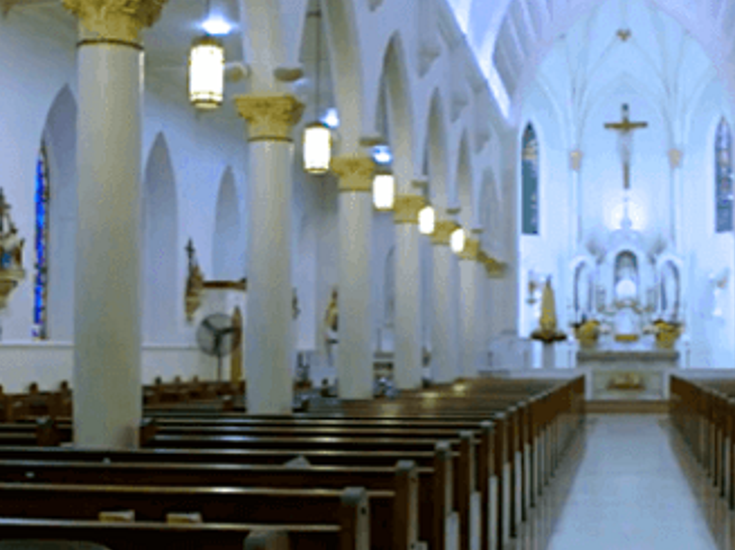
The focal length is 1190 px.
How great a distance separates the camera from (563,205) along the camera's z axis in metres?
39.0

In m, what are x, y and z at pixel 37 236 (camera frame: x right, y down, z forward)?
(-4.91, -0.57, 18.73)

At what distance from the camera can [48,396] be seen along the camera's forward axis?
1478 cm

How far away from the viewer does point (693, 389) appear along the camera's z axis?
54.8 ft

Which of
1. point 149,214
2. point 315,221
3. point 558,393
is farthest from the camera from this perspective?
point 315,221

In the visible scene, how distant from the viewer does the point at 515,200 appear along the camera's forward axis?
33.8m

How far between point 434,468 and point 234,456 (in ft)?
4.63

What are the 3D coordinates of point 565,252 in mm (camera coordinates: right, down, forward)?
(6531, -743, 38958)

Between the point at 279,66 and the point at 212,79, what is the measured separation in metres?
2.02

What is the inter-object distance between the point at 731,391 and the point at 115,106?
1057 cm

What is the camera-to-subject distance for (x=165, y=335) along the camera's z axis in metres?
23.4

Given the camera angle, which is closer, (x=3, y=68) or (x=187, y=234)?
(x=3, y=68)

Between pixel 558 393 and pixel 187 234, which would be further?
pixel 187 234

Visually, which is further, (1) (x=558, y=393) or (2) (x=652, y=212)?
(2) (x=652, y=212)

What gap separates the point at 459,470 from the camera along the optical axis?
6.76 metres

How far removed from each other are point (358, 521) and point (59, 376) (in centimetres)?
1487

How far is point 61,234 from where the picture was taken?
63.7ft

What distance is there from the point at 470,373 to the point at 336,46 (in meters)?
12.8

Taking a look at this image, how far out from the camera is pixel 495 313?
33090mm

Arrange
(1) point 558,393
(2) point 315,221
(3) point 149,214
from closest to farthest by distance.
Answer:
(1) point 558,393 < (3) point 149,214 < (2) point 315,221

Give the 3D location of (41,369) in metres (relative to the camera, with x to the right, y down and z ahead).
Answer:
(-4.59, 1.35, 17.73)

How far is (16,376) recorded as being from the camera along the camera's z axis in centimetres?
1706

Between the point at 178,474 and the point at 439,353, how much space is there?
17.9m
